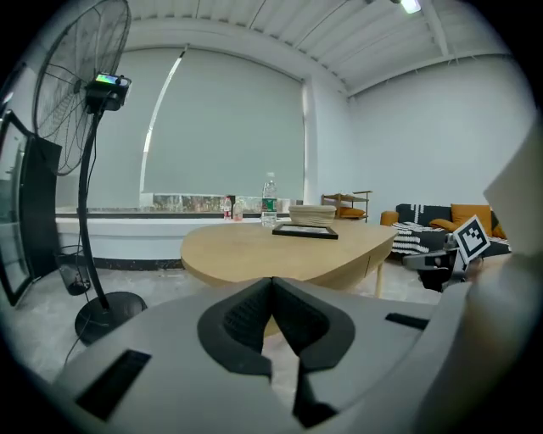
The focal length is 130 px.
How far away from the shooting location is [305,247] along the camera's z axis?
0.977 feet

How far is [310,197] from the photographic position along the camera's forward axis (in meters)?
1.64

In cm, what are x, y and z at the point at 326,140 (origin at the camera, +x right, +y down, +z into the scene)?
(77.6, -102.2, 157.7)

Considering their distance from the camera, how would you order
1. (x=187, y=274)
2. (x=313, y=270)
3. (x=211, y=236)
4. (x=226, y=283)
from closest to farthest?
(x=226, y=283), (x=313, y=270), (x=211, y=236), (x=187, y=274)

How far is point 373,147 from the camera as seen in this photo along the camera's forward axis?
173.4 cm

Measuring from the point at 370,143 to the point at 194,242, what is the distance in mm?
2781

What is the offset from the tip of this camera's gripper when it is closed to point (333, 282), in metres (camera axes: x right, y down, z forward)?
(0.105, 0.071, 0.090)

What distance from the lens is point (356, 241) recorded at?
1.141 ft

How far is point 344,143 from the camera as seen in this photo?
70.73 inches

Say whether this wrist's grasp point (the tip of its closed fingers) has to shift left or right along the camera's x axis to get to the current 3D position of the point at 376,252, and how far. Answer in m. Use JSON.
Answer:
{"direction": "right", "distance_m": 0.298}

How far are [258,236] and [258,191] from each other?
1075 mm

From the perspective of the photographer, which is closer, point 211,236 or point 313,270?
point 313,270

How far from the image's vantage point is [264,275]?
0.17 m

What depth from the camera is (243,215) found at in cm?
146.9

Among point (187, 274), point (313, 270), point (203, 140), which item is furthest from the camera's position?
point (203, 140)

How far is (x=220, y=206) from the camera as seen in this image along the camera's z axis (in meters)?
1.33

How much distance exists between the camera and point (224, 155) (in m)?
1.21

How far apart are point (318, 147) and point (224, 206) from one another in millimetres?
1364

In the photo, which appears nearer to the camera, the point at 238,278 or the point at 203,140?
the point at 238,278

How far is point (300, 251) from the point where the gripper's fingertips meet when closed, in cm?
17.9

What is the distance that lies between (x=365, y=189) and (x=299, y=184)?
129.5 centimetres

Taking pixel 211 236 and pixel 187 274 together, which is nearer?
pixel 211 236

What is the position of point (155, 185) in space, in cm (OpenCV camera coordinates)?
(-105.3, -25.7, 93.4)

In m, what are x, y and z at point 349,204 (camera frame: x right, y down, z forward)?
(1.273, -0.138, 1.897)

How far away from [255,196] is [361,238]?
3.815 ft

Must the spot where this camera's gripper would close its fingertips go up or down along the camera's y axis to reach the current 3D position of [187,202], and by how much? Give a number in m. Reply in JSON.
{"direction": "up", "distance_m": 0.166}

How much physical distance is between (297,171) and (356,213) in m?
0.96
